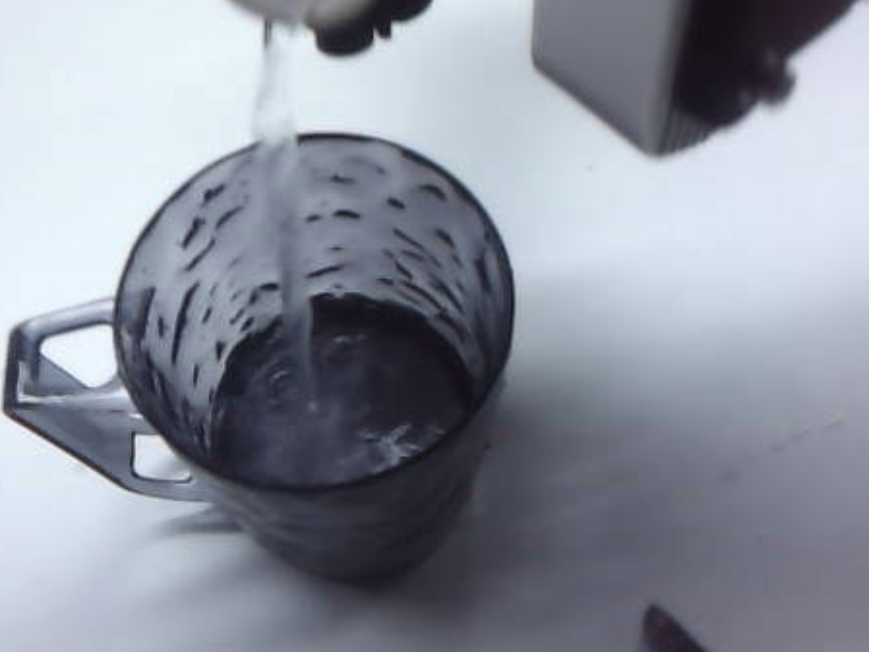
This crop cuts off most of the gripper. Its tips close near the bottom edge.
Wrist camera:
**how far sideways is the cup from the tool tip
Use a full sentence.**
Centering the tool tip on the cup calls for a sideways translation of 0.6 inches right.

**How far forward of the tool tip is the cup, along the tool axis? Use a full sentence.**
The approach-axis offset between the TCP and the cup is 5.1 inches.

